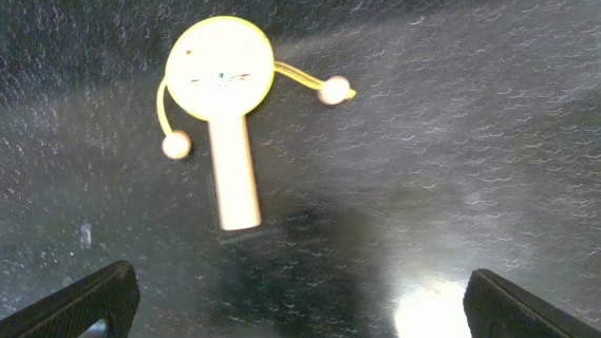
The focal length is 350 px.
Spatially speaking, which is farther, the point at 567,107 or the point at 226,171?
the point at 567,107

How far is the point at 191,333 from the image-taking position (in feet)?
0.496

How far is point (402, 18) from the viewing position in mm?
177

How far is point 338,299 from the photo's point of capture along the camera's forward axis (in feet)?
0.503

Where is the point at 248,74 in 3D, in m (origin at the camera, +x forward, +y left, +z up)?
(0.161, 0.024, 0.044)

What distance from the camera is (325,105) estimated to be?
16.9 centimetres

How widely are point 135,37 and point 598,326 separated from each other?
0.255m

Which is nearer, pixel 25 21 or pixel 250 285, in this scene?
pixel 250 285

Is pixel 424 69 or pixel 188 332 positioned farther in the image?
pixel 424 69

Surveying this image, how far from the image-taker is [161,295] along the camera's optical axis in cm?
15.4

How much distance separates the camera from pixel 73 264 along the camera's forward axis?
15.7 cm

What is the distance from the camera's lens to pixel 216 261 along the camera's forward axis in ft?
0.513

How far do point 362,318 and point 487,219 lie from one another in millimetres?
73

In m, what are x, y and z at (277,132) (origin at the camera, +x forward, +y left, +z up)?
(0.167, 0.011, 0.018)

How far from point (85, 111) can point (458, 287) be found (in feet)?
0.638

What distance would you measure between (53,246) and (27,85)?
81mm

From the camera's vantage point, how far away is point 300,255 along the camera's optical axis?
0.514 ft

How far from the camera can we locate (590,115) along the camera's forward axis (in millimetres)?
168

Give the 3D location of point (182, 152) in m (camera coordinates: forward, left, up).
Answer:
(0.158, 0.054, 0.008)

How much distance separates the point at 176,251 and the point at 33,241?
67mm

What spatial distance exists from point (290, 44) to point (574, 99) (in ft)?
0.471
